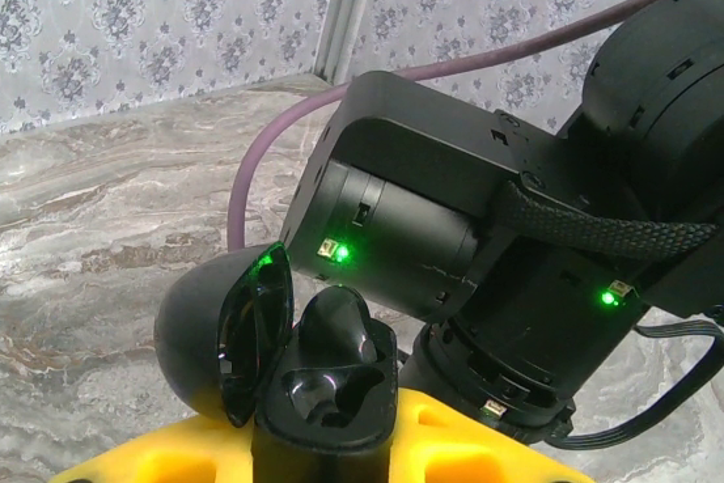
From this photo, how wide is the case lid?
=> About 0.8 in
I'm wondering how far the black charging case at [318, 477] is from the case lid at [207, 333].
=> About 0.9 in
